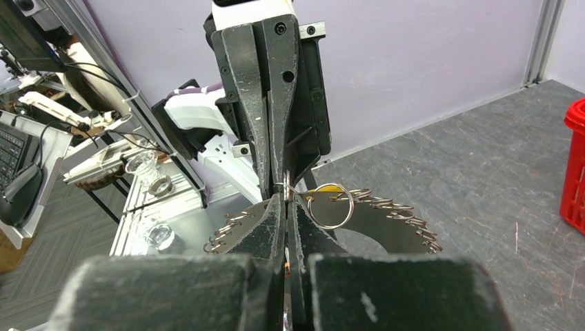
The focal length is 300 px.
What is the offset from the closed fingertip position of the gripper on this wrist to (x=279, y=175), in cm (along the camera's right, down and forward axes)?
(-0.4, -1.3, 1.1)

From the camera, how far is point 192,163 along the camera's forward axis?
0.83m

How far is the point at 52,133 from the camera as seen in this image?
0.52 m

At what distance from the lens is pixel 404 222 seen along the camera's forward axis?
151 millimetres

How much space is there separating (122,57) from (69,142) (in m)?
0.24

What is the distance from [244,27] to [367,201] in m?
0.13

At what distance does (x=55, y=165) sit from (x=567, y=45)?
1.15 metres

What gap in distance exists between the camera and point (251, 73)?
0.19 m

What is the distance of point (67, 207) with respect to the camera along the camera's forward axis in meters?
2.67

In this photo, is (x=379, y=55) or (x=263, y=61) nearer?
(x=263, y=61)

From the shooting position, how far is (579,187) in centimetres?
46.5

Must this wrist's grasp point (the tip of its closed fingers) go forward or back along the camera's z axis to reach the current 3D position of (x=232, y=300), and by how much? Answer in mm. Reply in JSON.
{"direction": "back", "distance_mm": 117}

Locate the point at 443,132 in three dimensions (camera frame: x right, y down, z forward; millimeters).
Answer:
(405, -91, 788)

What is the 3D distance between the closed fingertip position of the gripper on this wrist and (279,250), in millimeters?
68

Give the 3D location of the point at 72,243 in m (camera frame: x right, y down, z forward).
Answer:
(-1.678, 0.596, 2.260)

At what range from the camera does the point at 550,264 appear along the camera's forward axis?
49.6 cm

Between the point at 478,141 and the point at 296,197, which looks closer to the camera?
the point at 296,197

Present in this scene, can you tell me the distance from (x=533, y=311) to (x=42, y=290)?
103.95 inches

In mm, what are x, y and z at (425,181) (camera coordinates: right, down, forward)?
(315, 35, 693)

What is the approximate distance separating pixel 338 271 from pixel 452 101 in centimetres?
97.8

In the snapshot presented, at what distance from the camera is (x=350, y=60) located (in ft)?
2.41

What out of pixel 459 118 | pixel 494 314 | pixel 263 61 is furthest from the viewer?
pixel 459 118

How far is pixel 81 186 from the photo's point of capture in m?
1.47

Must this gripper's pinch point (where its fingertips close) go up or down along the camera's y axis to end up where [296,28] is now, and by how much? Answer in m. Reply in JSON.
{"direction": "up", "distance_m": 0.104}

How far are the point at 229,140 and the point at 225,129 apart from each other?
0.474 feet

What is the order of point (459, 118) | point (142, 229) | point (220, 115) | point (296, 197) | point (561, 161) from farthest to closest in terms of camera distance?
point (142, 229), point (459, 118), point (561, 161), point (220, 115), point (296, 197)

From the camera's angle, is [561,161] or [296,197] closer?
[296,197]
